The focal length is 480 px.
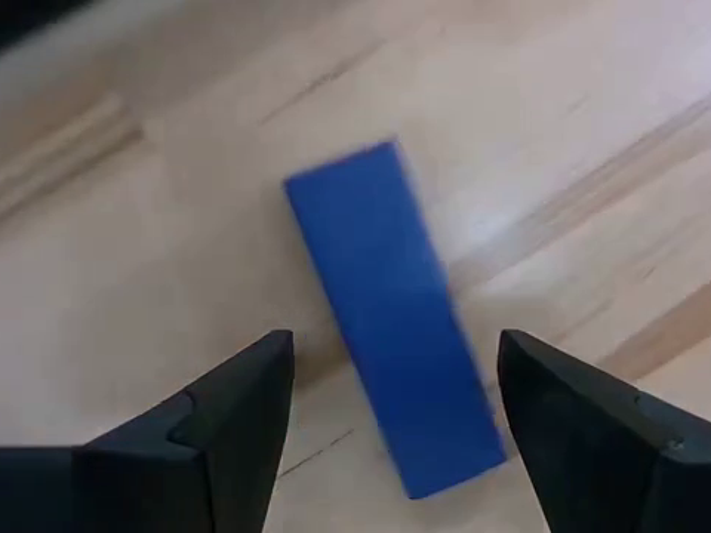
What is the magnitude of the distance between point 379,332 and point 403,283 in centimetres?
1.1

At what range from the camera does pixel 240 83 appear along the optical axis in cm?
10.5

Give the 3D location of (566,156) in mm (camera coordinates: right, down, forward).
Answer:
(51, -26, 115)

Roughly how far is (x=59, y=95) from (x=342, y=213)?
0.066 m

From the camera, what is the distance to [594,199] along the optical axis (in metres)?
0.116

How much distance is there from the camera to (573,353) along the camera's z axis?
11.9 centimetres

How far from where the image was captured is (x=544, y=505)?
0.283ft

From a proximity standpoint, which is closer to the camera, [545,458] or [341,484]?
[545,458]

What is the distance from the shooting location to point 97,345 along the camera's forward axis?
0.351 feet

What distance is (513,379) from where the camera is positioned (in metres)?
0.097

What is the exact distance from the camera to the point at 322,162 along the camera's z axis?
0.357 ft

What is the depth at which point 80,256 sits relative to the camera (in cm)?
10.5

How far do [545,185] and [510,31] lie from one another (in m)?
0.036

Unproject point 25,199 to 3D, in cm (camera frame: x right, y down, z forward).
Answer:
(-7.1, -1.4, 10.3)

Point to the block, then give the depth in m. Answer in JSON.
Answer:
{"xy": [393, 314], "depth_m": 0.099}

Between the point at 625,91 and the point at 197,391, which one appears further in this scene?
the point at 625,91

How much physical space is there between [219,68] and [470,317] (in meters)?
0.080
